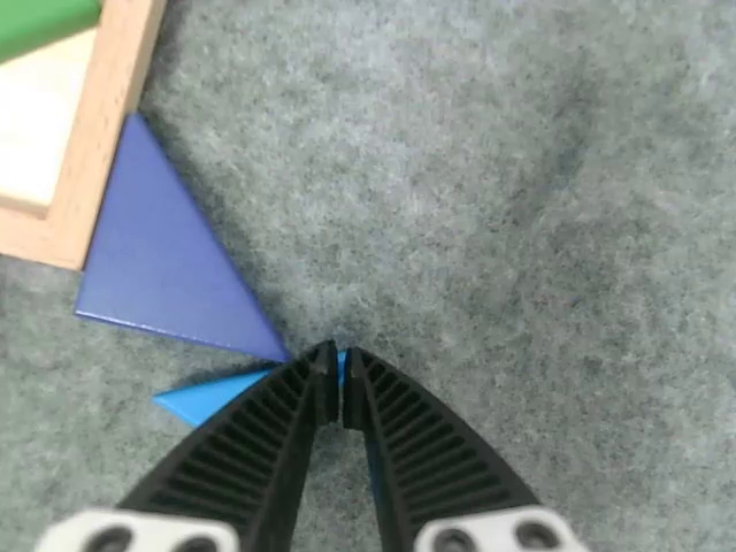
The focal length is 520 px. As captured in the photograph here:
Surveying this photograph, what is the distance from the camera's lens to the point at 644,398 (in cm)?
14.4

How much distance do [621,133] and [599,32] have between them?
1.10 inches

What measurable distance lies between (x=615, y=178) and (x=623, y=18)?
4.4cm

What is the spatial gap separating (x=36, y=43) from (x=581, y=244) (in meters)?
0.141

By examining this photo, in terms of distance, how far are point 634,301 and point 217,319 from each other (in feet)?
0.361

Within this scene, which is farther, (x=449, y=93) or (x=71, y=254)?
(x=449, y=93)

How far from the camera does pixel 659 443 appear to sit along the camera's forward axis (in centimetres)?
14.5

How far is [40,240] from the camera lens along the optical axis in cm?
11.3

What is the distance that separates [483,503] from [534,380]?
6.6 cm

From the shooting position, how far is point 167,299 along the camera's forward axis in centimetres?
11.7

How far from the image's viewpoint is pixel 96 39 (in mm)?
113

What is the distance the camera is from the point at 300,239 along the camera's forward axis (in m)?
0.131

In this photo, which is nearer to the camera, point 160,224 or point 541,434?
point 160,224

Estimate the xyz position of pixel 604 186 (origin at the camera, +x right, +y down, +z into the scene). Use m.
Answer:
(0.062, -0.024, 0.142)

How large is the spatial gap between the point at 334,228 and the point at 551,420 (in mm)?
78

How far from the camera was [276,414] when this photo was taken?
0.350 feet

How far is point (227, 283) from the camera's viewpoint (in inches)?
4.70

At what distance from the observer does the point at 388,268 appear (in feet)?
0.439

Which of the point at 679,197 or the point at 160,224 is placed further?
the point at 679,197

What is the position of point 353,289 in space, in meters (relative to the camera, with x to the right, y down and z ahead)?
(-0.006, 0.003, 0.133)

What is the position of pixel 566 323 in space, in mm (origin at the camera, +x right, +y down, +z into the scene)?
(51, 13, 141)
